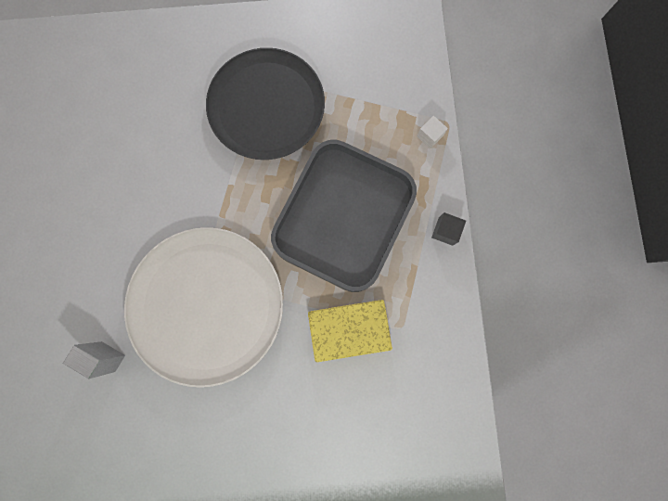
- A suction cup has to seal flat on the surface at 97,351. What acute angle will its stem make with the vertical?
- 90°
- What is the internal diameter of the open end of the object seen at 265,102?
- 18.4 cm
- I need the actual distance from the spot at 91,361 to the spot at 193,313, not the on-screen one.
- 14.5 cm
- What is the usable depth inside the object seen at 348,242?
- 2.5 cm
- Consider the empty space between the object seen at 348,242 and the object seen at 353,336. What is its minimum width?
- 1.7 cm
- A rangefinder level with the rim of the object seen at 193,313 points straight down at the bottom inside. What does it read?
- 1.6 cm
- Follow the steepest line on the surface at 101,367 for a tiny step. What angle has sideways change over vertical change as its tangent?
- 1°
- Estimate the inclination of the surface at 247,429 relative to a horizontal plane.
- 0°
